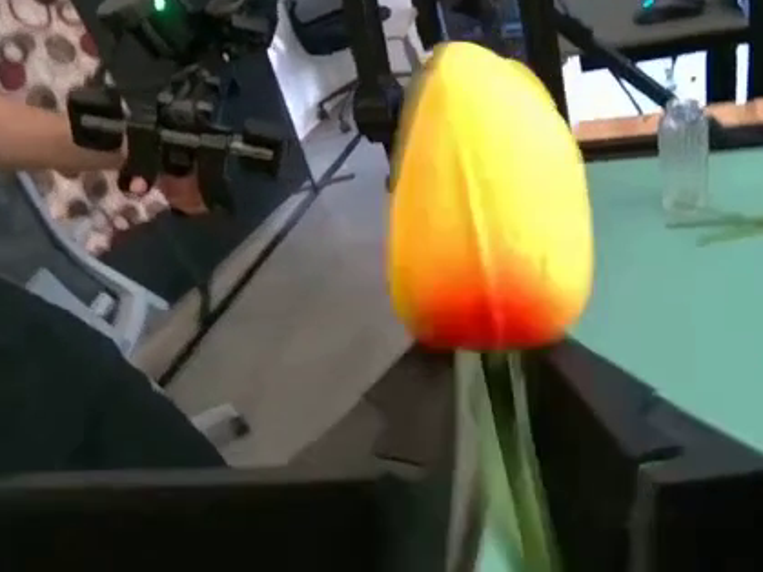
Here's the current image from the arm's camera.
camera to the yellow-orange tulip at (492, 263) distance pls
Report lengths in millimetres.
86 millimetres.

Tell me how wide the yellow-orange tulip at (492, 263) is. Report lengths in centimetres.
3.1 centimetres.

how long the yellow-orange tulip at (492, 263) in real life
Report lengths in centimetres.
4.8 centimetres.

